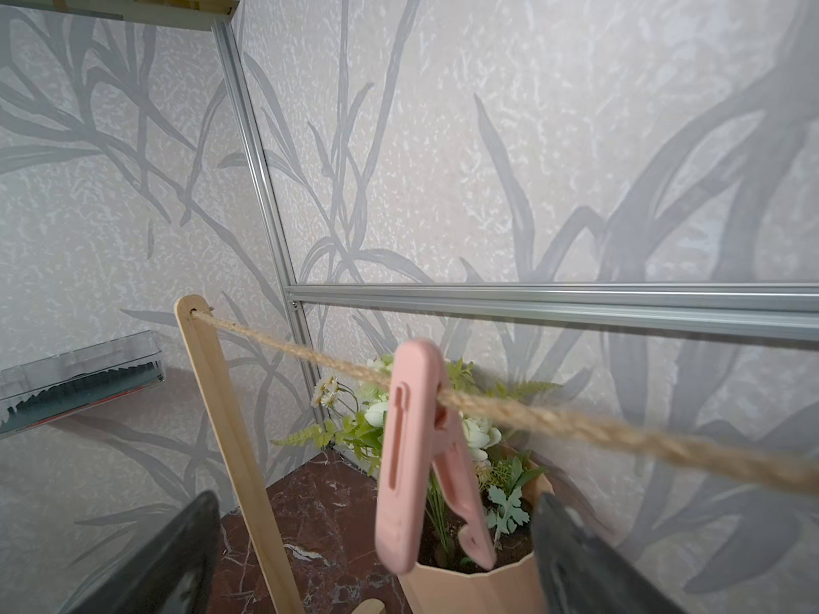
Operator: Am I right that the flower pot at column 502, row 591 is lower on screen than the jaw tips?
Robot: yes
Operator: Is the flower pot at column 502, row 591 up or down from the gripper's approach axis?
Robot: down
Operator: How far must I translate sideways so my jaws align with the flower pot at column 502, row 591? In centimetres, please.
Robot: 11.8 cm to the right
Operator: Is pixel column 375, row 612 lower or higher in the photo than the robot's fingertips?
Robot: lower
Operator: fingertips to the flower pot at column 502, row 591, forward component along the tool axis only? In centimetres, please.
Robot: 11.4 cm
